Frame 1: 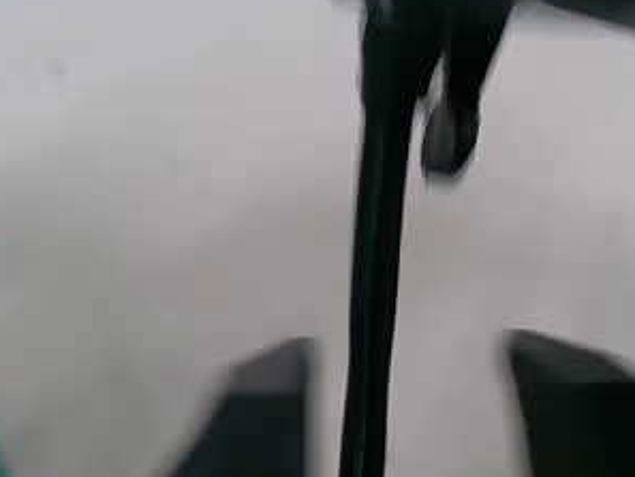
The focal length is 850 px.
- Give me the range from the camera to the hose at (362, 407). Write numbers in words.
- Eleven centimetres.
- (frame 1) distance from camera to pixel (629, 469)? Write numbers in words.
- Seven centimetres.
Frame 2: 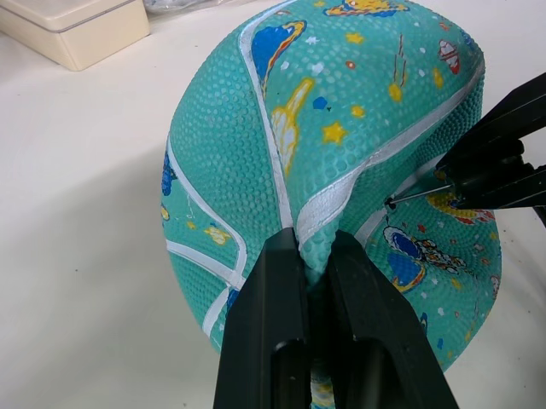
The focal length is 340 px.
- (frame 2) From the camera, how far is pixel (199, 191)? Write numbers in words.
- Twelve centimetres.
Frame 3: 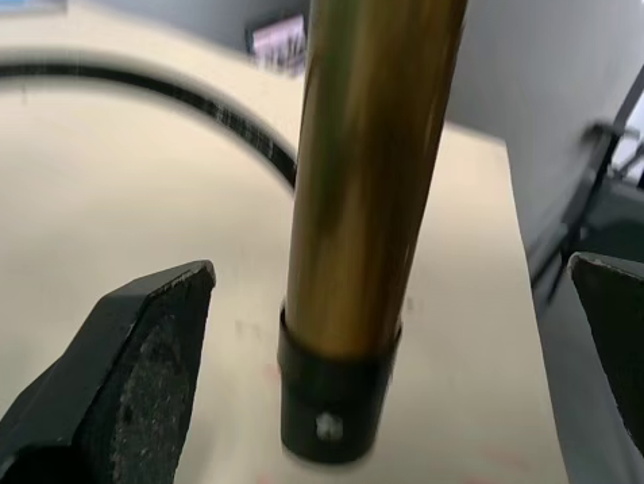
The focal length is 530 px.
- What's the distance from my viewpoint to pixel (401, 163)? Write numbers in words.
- Nine centimetres.
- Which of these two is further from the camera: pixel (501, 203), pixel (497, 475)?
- Pixel (501, 203).
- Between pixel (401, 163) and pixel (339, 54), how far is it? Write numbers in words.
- Two centimetres.
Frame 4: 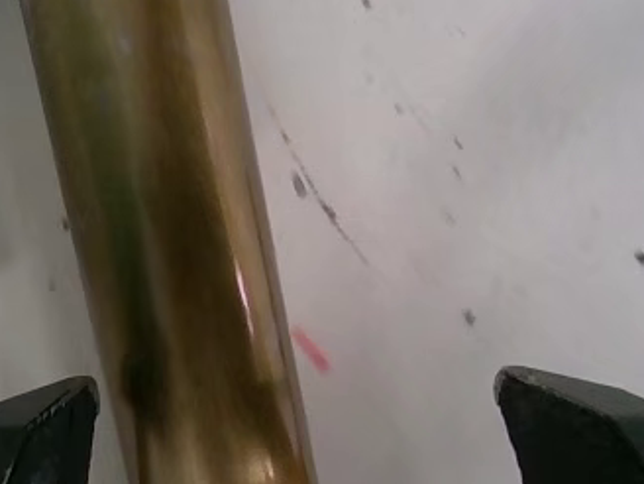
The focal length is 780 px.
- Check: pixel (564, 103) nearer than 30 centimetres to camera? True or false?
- True.
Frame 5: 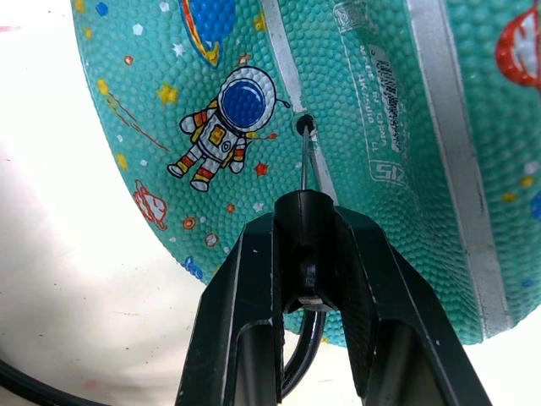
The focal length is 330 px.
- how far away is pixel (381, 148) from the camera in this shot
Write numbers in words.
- Ten centimetres.
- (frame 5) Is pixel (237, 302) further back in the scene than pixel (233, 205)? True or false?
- False.
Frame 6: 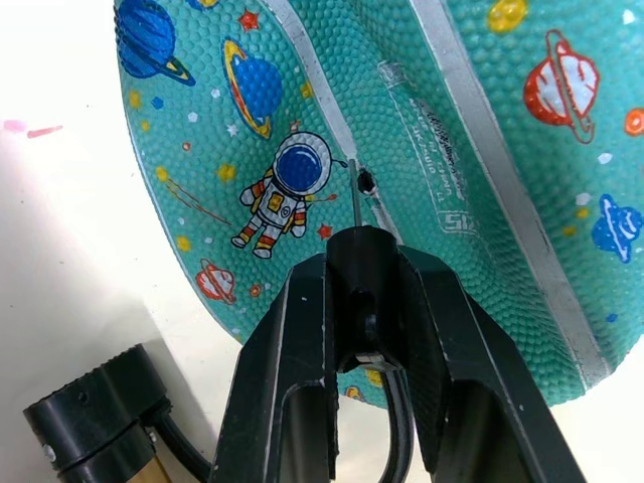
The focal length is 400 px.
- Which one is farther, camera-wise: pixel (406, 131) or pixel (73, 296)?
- Pixel (73, 296).
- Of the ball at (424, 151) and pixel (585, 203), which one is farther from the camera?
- The ball at (424, 151).
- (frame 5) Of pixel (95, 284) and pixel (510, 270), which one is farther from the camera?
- Pixel (95, 284).
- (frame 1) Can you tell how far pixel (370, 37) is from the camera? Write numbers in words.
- Ten centimetres.
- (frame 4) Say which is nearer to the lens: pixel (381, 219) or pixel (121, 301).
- Pixel (121, 301).
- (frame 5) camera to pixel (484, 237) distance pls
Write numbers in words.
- Eight centimetres.
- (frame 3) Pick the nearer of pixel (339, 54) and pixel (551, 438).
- Pixel (339, 54).
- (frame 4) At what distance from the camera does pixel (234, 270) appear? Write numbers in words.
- Eleven centimetres.
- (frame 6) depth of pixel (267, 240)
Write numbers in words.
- Thirteen centimetres.
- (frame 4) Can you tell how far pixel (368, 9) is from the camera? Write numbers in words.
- Fifteen centimetres.
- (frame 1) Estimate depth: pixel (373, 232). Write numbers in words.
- Eleven centimetres.
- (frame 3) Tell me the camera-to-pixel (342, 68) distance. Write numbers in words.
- Eight centimetres.
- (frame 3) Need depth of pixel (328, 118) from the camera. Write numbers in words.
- Nine centimetres.
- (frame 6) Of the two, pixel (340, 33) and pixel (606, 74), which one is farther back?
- Pixel (340, 33).
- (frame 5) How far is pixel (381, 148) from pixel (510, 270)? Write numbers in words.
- Five centimetres.
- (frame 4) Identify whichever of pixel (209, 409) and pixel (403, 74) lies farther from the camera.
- Pixel (403, 74).
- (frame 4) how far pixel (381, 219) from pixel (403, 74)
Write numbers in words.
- Three centimetres.
